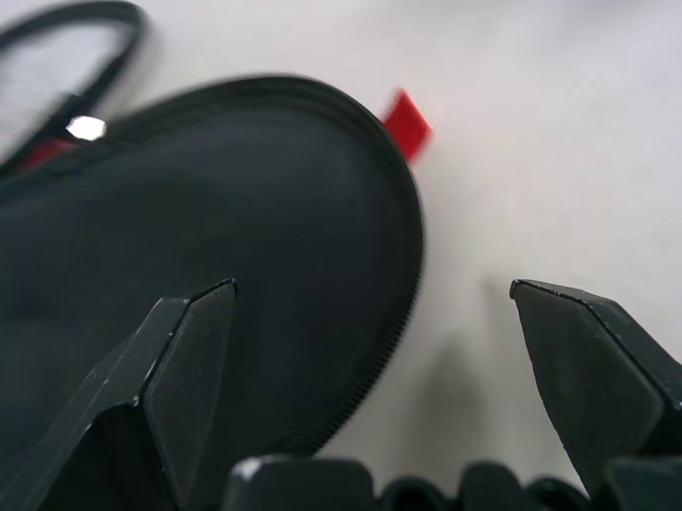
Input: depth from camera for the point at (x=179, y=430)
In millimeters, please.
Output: 67
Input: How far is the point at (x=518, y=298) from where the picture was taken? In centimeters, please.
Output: 10.2
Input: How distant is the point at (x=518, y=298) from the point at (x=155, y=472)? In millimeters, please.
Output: 84
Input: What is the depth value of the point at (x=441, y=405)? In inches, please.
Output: 4.5
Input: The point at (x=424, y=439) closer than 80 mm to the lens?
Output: No
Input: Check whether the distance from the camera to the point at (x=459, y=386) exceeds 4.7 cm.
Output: Yes
